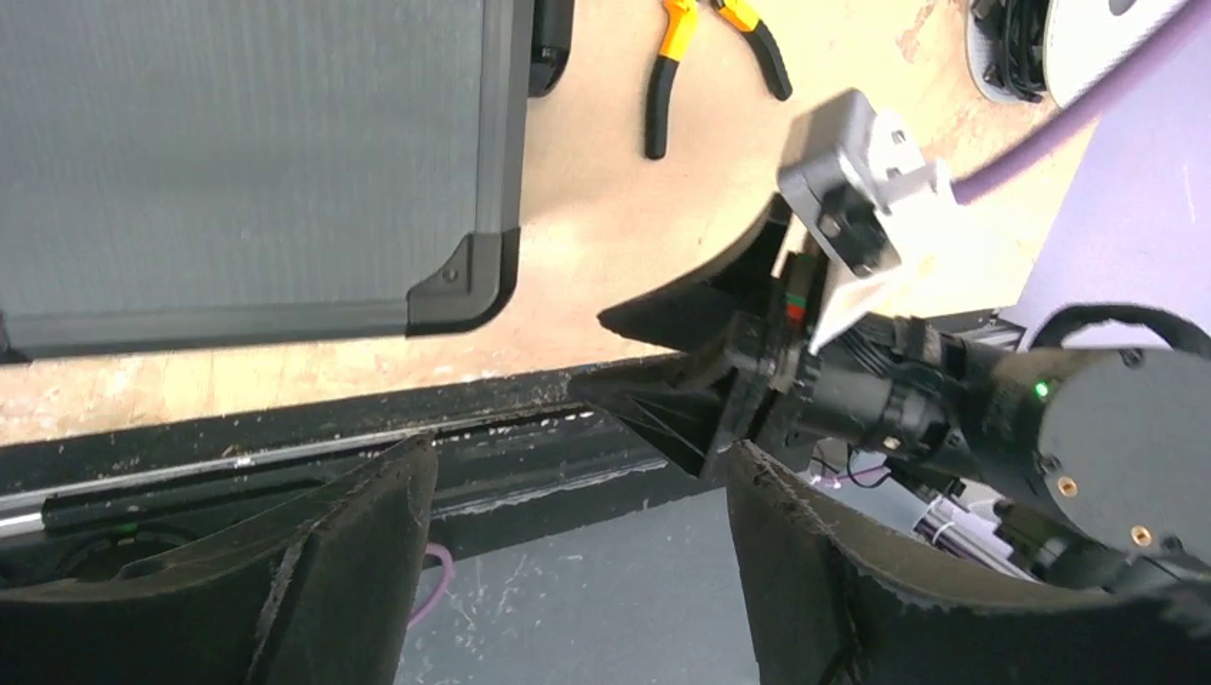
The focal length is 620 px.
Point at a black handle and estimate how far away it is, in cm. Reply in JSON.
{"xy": [666, 64], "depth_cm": 36.2}
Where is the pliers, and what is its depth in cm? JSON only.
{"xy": [657, 124], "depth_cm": 37.7}
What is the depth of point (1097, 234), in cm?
67.9
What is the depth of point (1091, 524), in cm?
16.7
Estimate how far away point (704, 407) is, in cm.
26.5
